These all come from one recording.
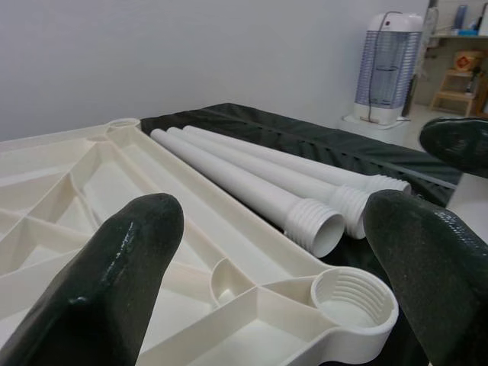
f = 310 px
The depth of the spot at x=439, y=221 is 73 mm.
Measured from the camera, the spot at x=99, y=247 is 65 mm away.
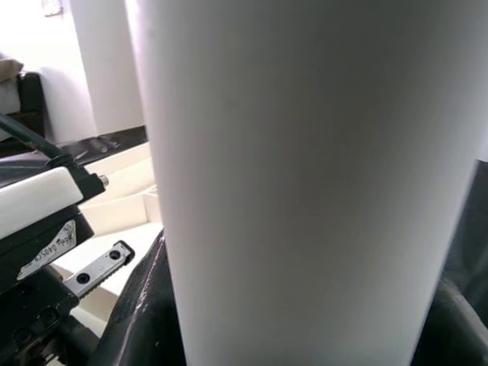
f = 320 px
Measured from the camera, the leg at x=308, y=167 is 43 mm away.
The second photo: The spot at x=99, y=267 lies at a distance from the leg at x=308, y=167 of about 129 mm.
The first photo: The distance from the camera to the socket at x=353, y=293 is 196 mm.
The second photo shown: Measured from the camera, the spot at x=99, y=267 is 142 mm away.
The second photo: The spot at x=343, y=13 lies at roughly 35 mm from the camera.
